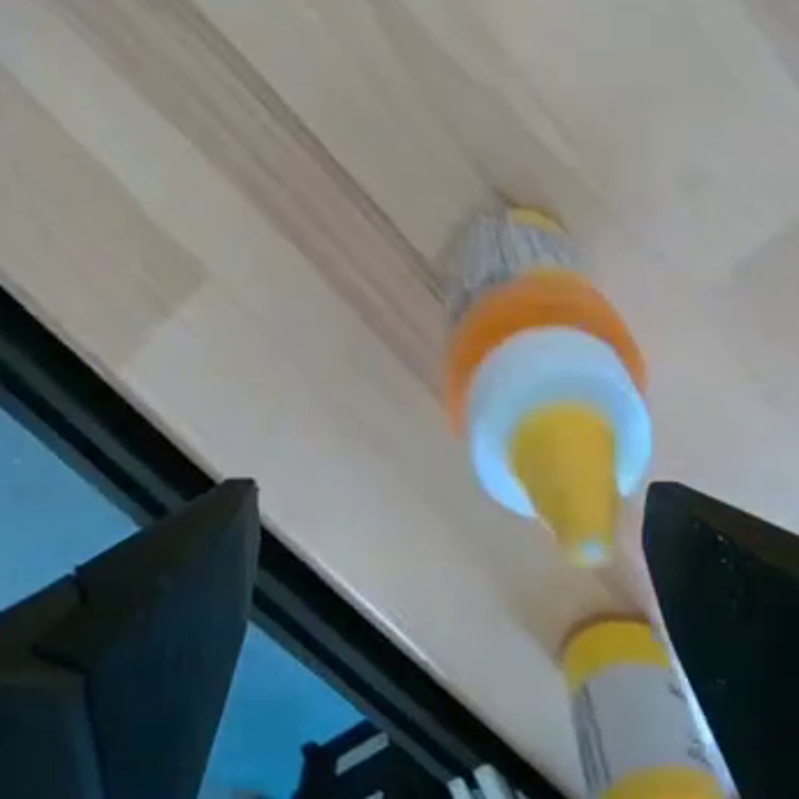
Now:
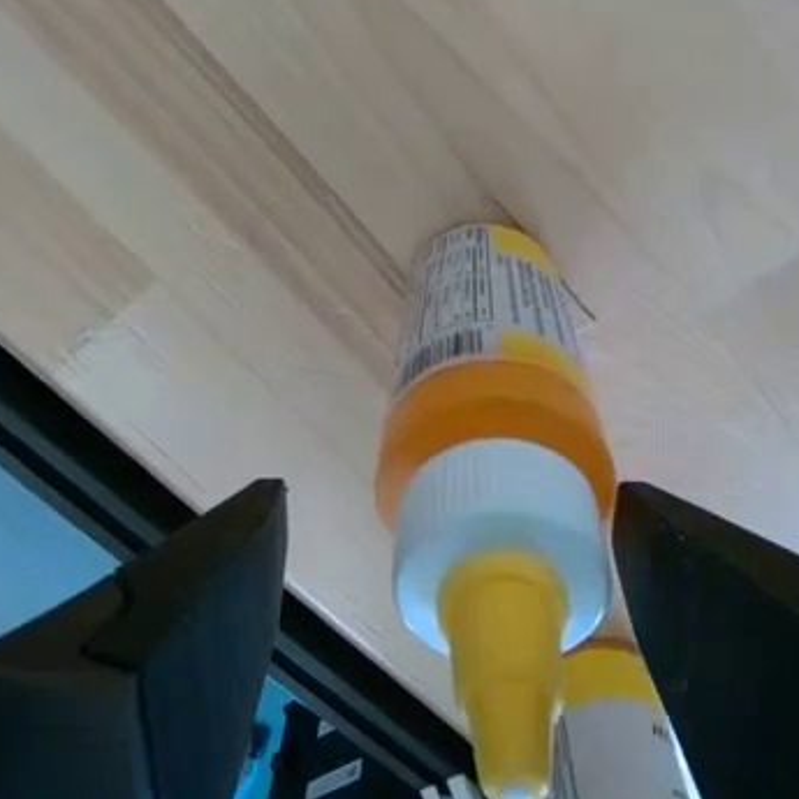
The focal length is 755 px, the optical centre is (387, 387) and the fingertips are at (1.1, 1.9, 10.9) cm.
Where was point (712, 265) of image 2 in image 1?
[699, 250]
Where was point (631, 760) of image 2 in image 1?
[647, 709]
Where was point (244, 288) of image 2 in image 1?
[291, 287]
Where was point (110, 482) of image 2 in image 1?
[166, 477]
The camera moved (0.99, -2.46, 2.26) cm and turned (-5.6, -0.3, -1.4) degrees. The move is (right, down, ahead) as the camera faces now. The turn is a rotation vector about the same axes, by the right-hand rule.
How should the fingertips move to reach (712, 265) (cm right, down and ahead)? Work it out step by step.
Match in image 1: (699, 250)
Lens distortion: small
Corrected for the turn = (699, 250) rotated by (5.6, 0.3, 1.4) degrees = (715, 180)
Shift in y = 180 - 265 = -85 px
Pixels from centre = 180 - 387 = -207 px
Depth = (focal length * move down - pixels from centre * move ahead) / shift = (755 * (-2.46) - (-207) * 2.26) / (-85) = (-1857.3 - (-467.82)) / (-85) = -1389.48 / (-85) = 16.3 cm
Right of the camera = (x - centre x) * depth / focal length = (712 - 387) * 16.3 / 755 = 7.0 cm
Down from the camera = (y - centre y) * depth / focal length = (265 - 387) * 16.3 / 755 = -2.6 cm
Offset = (right, down, depth) - fingertips = (7.0, -2.6, 16.3) - (1.1, 1.9, 10.9) = (5.9, -4.5, 5.4) cm
Is that point where the fingertips would close? no
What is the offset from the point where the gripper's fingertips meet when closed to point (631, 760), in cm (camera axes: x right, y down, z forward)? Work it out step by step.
Match in image 1: (647, 709)
Lens distortion: small
Corrected for the turn = (647, 709) rotated by (5.6, 0.3, 1.4) degrees = (635, 631)
Shift in y = 631 - 760 = -129 px
Pixels from centre = 631 - 387 = 244 px
Depth = (focal length * move down - pixels from centre * move ahead) / shift = (755 * (-2.46) - 244 * 2.26) / (-129) = (-1857.3 - 551.44) / (-129) = -2408.74 / (-129) = 18.7 cm
Right of the camera ~ 6.1 cm
Down from the camera ~ 9.4 cm
Offset = (right, down, depth) - fingertips = (6.1, 9.4, 18.7) - (1.1, 1.9, 10.9) = (5.0, 7.5, 7.8) cm
Is that point where the fingertips would close? no
